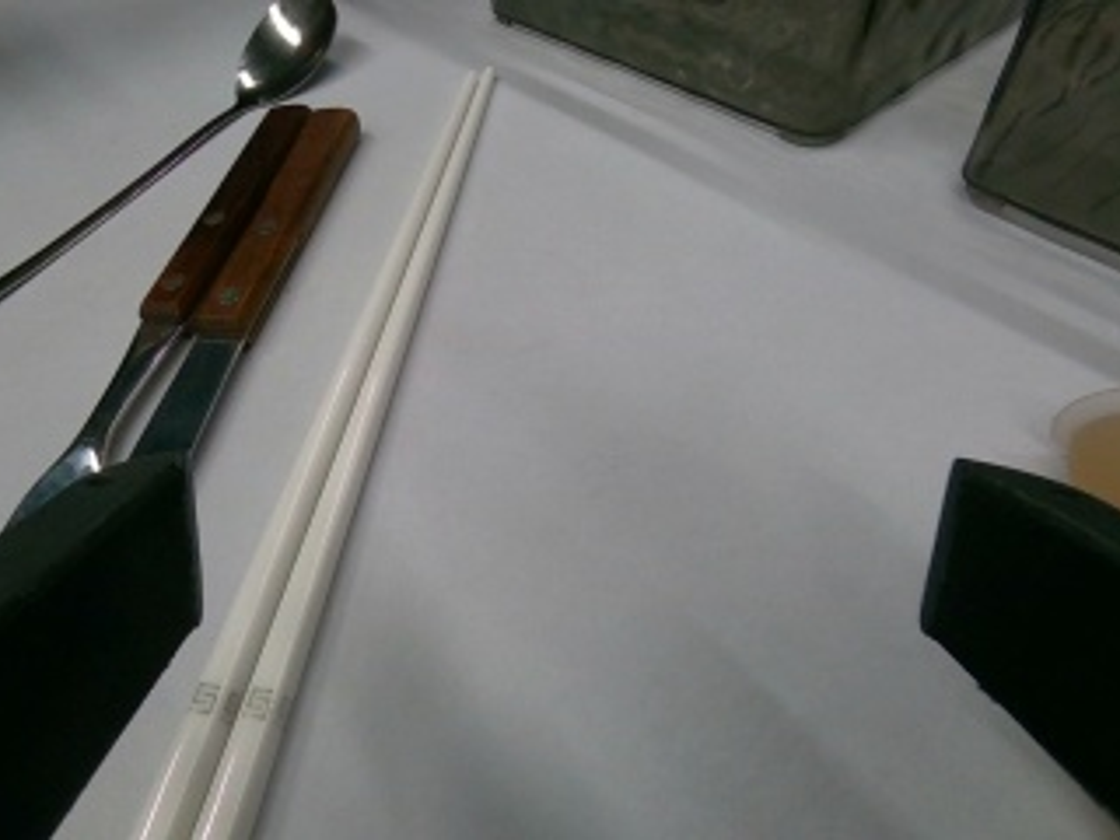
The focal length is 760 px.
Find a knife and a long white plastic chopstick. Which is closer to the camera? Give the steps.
Knife: pixel (232, 309), depth ≈ 18.6 cm
Long white plastic chopstick: pixel (344, 481), depth ≈ 15.7 cm
Compare the depths: 15.7 < 18.6
Closer to the camera: long white plastic chopstick
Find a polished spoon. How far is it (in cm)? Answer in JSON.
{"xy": [288, 43], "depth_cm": 27.0}
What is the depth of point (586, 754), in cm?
11.8
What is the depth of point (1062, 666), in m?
0.072
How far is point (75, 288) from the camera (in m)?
0.218
